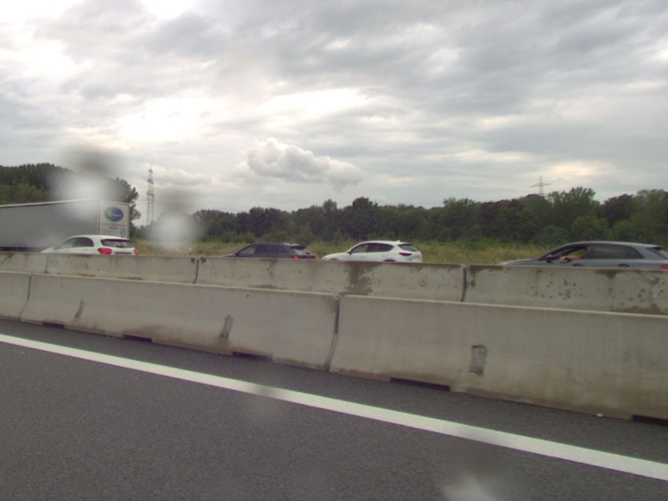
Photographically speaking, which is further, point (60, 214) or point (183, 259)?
point (60, 214)

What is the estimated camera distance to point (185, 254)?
13.9m

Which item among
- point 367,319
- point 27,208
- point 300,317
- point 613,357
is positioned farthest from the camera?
point 27,208

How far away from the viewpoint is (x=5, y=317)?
1001 centimetres

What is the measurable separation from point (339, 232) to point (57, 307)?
219 feet

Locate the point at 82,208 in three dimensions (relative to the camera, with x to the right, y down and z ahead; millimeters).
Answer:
(-15581, -2514, 36953)

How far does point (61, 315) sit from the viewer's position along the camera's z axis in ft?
30.4

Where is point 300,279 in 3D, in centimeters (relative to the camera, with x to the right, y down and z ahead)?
(-67, 55, 1239)

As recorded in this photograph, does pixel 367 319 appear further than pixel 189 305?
No

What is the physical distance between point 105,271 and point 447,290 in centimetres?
897

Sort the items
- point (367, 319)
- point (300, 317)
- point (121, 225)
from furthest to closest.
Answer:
point (121, 225) > point (300, 317) > point (367, 319)

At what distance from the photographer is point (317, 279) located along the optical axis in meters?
12.2

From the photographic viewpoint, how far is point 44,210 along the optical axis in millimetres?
39084

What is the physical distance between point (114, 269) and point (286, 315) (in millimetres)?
9608

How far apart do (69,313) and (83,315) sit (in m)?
0.29

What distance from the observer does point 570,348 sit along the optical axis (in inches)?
224

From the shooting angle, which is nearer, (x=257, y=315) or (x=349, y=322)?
(x=349, y=322)

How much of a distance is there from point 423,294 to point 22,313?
22.2 ft

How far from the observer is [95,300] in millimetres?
8967

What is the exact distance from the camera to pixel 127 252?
61.3ft

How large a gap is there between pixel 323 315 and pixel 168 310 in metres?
2.41

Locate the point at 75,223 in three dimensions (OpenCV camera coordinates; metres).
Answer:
(-16.27, -1.61, 37.50)

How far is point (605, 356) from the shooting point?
5.56 metres
